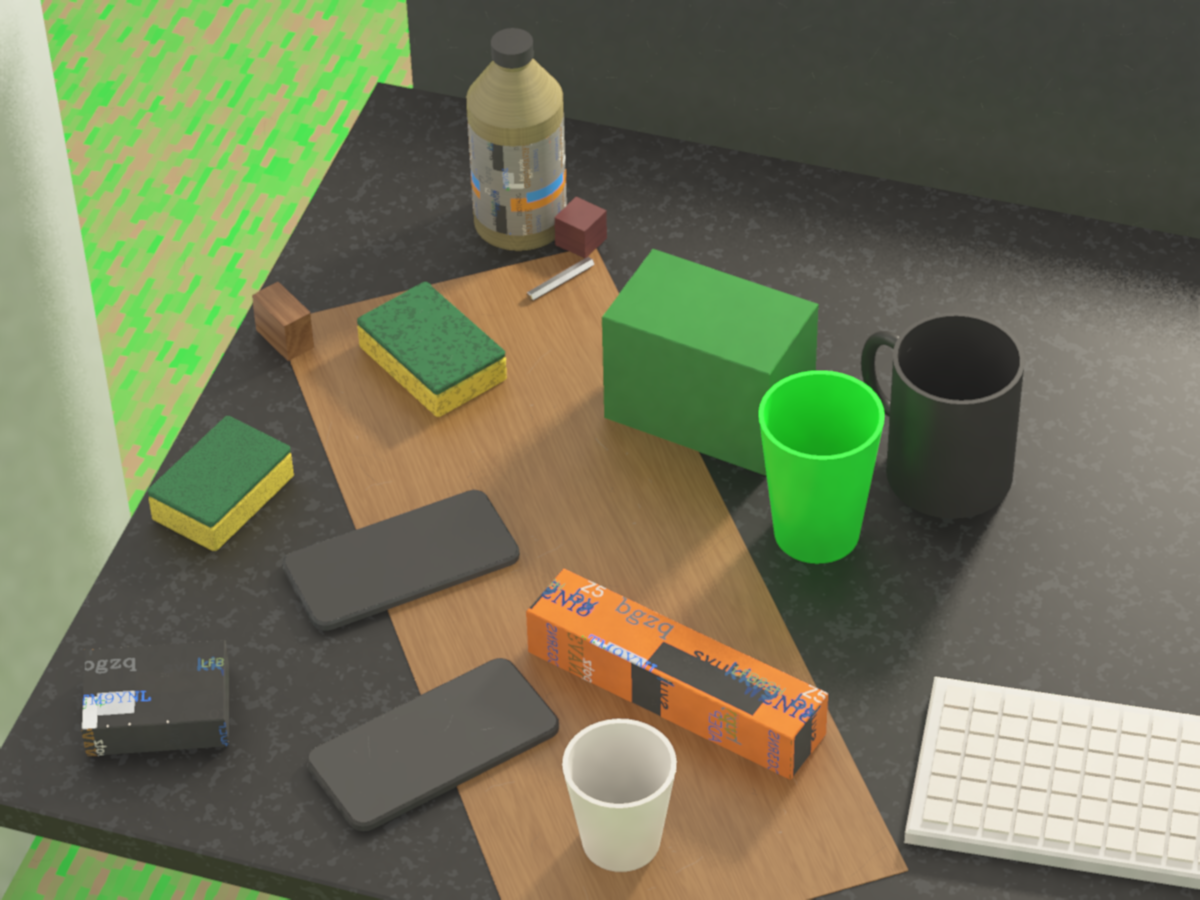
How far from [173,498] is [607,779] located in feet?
1.270

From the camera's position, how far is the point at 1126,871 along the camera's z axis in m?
2.065

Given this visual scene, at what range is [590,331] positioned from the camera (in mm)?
2422

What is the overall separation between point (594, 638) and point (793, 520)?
0.168m

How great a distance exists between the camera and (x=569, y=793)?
80.72 inches

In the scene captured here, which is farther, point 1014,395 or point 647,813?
point 1014,395

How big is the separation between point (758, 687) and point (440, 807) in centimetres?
21.6

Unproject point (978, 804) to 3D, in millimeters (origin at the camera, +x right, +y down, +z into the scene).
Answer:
(237, 222, 2094)

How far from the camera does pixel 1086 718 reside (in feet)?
7.018

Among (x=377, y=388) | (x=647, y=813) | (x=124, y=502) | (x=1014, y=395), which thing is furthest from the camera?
(x=124, y=502)

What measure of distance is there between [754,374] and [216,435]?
0.377 m

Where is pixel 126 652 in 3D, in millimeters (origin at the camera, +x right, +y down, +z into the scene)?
(-309, 132, 2180)

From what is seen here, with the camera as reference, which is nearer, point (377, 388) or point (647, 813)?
point (647, 813)

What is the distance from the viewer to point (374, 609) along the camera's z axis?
2229mm

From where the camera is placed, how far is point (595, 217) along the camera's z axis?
2467 mm

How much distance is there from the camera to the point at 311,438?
2.352 m

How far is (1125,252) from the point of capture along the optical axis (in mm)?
2471

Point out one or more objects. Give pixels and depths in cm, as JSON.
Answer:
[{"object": "box", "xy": [701, 355], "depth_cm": 226.5}, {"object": "cup", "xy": [819, 461], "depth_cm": 217.2}]
